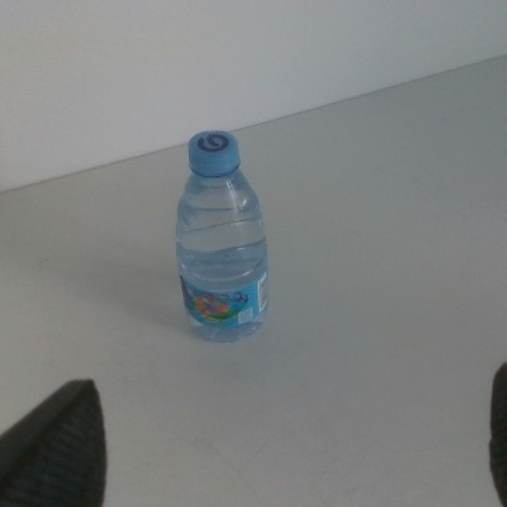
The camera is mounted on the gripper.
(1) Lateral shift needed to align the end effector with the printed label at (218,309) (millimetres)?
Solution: left by 49 millimetres
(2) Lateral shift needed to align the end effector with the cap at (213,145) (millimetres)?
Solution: left by 46 millimetres
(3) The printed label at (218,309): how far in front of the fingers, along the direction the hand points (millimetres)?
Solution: roughly 305 millimetres
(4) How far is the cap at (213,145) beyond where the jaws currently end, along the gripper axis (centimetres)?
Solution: roughly 29.0 centimetres
